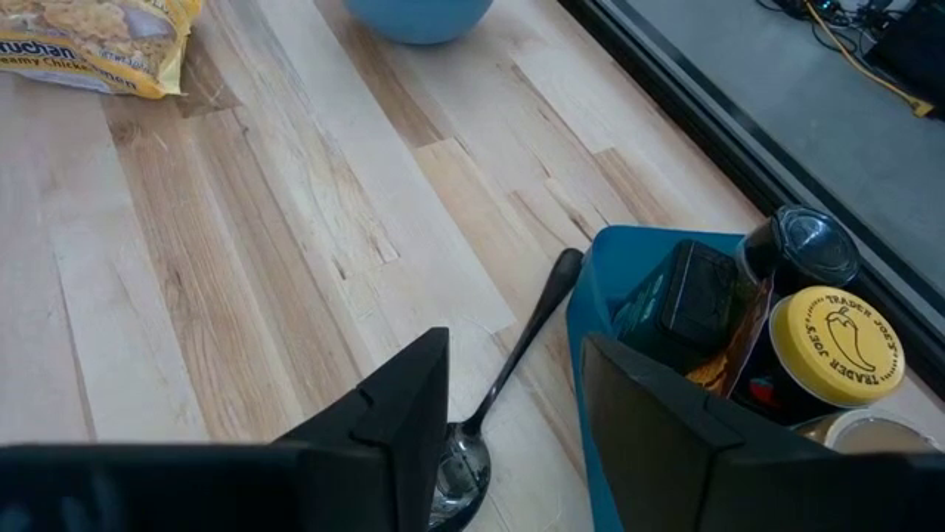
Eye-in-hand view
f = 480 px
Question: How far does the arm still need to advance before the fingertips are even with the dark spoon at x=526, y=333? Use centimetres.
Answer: About 16.2 cm.

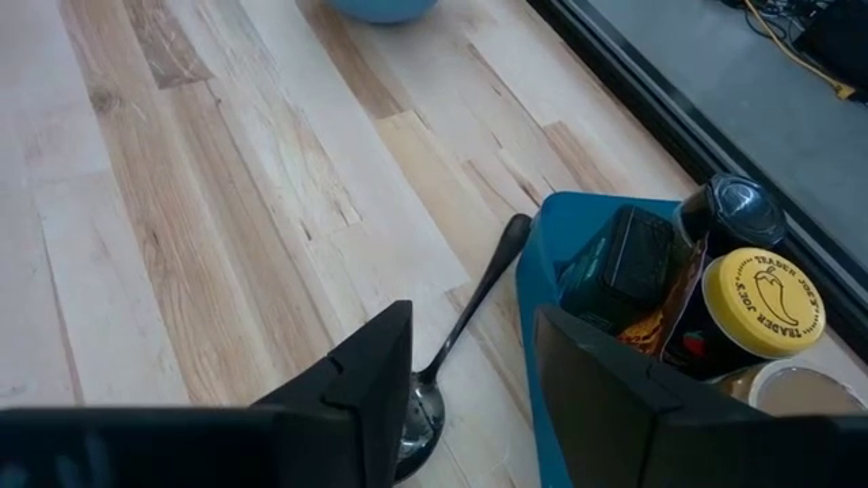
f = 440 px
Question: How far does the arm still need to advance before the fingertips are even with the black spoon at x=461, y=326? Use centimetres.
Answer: About 14.3 cm.

